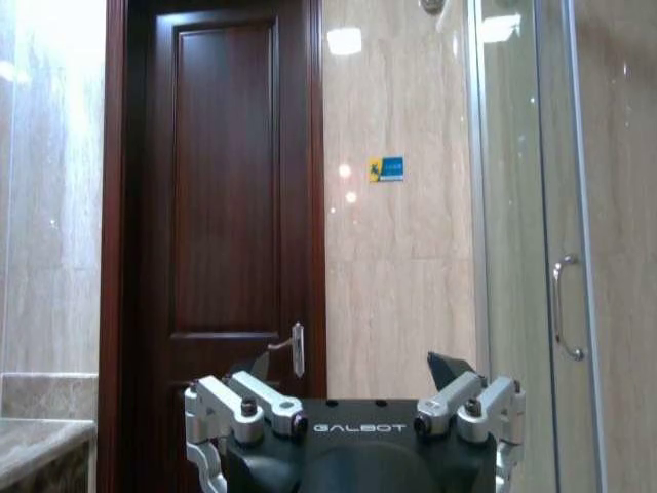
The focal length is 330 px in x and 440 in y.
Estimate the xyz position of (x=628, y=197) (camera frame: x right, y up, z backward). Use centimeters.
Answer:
(98.2, 13.4, -108.6)

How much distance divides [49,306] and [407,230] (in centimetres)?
133.2

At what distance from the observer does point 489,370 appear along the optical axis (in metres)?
1.042

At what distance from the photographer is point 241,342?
1259mm

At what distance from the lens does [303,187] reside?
1.287 metres

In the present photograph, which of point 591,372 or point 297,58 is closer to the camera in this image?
point 591,372

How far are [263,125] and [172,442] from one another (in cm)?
97.8

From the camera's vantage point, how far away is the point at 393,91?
119.7cm

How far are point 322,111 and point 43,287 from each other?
115.5 centimetres

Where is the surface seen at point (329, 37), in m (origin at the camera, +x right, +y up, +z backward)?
(-0.012, 0.603, -1.235)

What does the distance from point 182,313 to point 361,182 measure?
2.589 ft

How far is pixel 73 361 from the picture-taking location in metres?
1.197

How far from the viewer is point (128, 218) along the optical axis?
4.108 feet

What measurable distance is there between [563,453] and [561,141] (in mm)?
493

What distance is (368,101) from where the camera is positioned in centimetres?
120.1

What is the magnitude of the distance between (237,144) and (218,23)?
40.2 cm

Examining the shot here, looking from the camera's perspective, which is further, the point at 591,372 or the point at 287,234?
the point at 287,234

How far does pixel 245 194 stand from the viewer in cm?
130.4

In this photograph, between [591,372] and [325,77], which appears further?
[325,77]

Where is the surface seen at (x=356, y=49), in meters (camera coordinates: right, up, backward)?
(0.091, 0.562, -1.222)

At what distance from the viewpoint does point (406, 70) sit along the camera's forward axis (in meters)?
1.201

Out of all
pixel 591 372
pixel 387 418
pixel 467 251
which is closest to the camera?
pixel 387 418

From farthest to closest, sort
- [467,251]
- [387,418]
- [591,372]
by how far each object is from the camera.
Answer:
1. [467,251]
2. [591,372]
3. [387,418]
